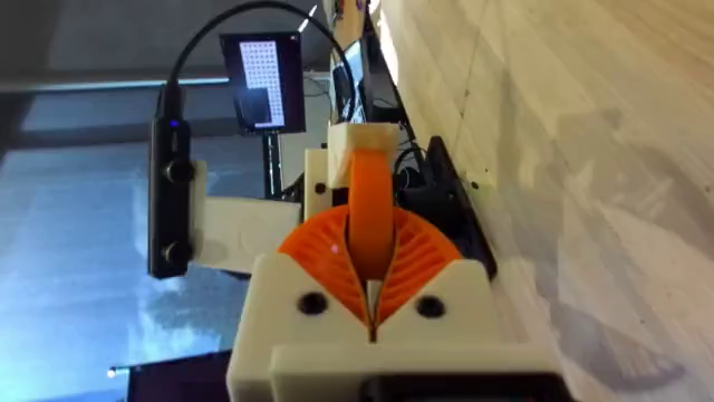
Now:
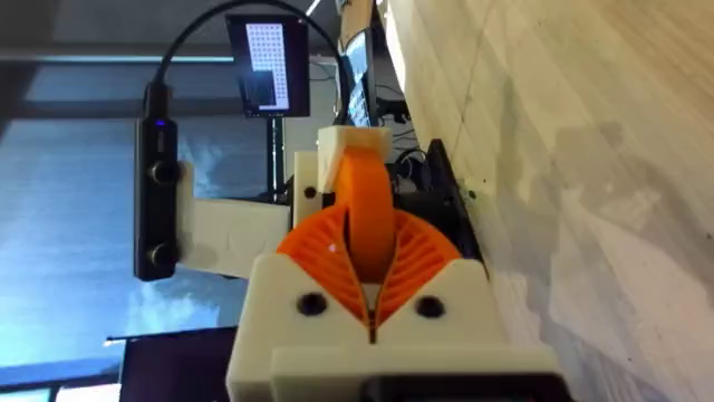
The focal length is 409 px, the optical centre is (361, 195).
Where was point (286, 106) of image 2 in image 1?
[281, 123]
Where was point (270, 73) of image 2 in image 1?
[265, 90]
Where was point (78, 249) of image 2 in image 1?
[79, 276]
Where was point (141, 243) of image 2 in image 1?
[155, 243]
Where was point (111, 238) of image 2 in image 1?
[111, 263]
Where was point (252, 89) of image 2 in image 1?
[248, 107]
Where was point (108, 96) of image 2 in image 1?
[105, 122]
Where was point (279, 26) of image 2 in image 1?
[272, 43]
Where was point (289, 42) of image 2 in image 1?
[283, 59]
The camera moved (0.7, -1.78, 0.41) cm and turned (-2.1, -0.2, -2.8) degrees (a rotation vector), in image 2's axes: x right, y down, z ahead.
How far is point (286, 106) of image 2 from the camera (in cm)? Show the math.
Match in image 1: (281, 123)
Lens distortion: small
With the camera's turn undone = (281, 123) rotated by (2.1, 0.2, 2.8) degrees = (286, 104)
Parallax in y = 104 − 106 = -2 px, too small to triangulate
Depth by eye ≈ 216.4 cm
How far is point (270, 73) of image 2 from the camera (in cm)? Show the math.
Match in image 1: (265, 90)
Lens distortion: small
With the camera's turn undone = (265, 90) rotated by (2.1, 0.2, 2.8) degrees = (271, 69)
Parallax in y = 69 − 73 = -4 px, too small to triangulate
Depth by eye ≈ 199.4 cm
